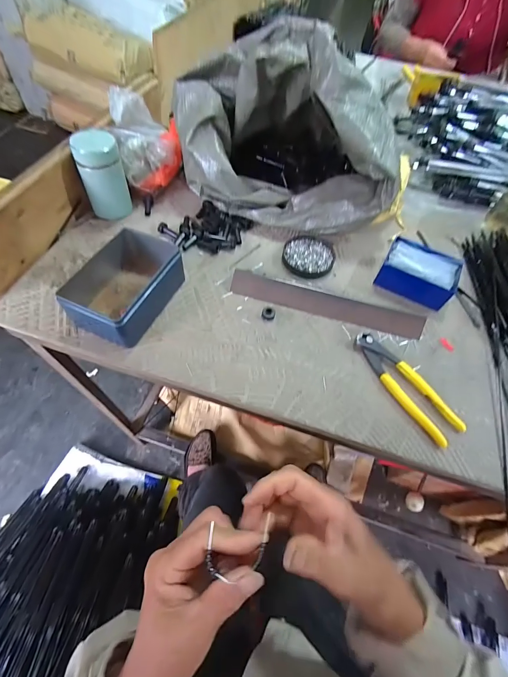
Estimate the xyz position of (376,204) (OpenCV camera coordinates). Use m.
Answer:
(0.190, -0.209, 0.492)

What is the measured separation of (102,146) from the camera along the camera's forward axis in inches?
18.67

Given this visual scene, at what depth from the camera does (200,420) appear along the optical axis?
1.064 metres

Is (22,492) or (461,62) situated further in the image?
(461,62)

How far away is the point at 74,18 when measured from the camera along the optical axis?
1.877m

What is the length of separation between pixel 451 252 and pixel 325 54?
1.257 feet

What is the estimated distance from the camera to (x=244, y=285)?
0.479 m

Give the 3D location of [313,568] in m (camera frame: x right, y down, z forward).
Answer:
(0.037, 0.145, 0.199)

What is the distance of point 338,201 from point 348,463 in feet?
2.745

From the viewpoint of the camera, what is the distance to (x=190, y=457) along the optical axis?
3.098ft

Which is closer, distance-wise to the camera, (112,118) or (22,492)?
(112,118)

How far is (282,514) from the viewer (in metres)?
0.257

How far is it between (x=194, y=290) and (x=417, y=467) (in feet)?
1.227

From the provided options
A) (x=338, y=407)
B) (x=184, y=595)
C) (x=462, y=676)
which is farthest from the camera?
(x=338, y=407)

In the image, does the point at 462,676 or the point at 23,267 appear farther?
the point at 23,267

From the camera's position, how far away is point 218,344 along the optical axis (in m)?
0.426

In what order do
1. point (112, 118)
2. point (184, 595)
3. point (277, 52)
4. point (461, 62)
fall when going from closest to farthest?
point (184, 595)
point (277, 52)
point (112, 118)
point (461, 62)

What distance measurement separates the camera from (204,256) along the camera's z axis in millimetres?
517

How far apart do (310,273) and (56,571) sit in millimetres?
960

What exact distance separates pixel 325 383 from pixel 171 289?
25.1 cm

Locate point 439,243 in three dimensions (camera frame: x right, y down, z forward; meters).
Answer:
(0.352, -0.181, 0.599)

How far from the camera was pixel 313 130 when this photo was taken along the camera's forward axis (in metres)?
0.646

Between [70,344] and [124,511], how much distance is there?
26.72 inches
